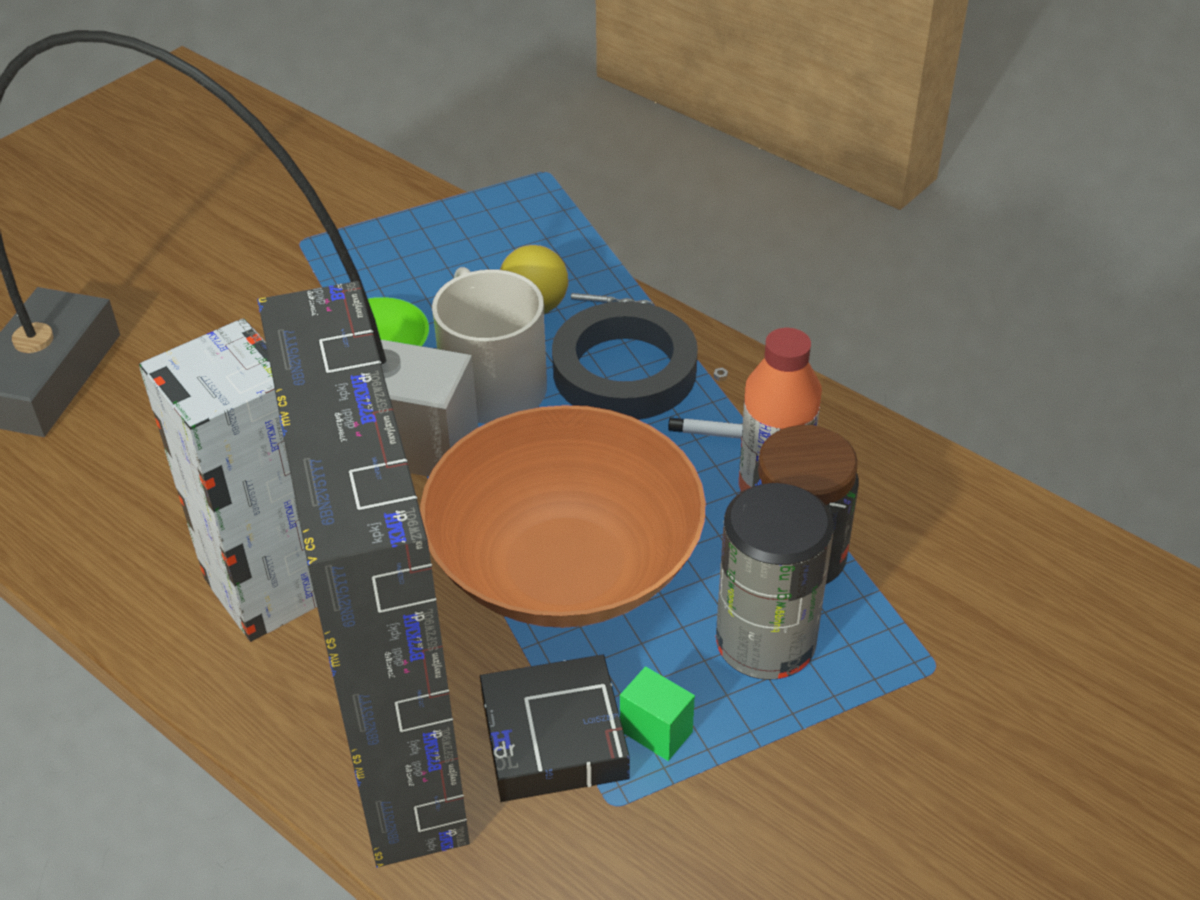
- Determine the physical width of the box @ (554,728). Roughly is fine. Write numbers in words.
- eight centimetres
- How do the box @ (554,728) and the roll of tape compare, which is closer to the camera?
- the box
